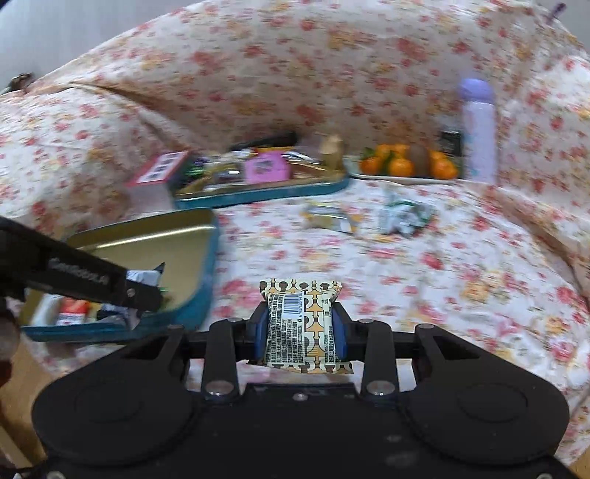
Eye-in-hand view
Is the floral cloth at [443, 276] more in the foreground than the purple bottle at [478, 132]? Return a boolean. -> True
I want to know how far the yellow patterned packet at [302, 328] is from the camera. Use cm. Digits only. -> 12.6
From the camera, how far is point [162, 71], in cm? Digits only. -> 42.8
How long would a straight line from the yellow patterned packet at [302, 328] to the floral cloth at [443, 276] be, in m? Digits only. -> 0.194
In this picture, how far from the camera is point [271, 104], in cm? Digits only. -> 49.6
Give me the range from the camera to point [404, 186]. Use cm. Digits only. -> 39.1
